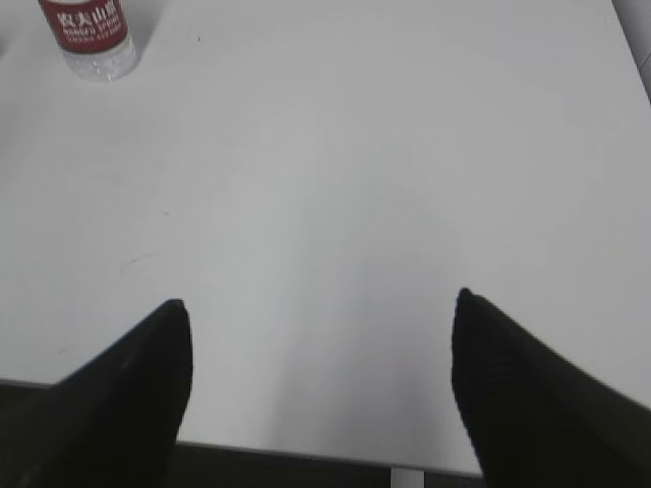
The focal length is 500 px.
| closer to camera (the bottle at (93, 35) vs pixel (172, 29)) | bottle at (93, 35) |
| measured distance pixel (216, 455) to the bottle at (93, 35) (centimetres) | 35 |
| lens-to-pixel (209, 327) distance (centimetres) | 34 |
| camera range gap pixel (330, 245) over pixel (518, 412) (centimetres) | 30 |
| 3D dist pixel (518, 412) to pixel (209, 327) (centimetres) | 28 |
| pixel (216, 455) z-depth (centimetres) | 30 |
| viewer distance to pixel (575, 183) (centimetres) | 43 |
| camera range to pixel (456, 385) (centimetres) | 12 |
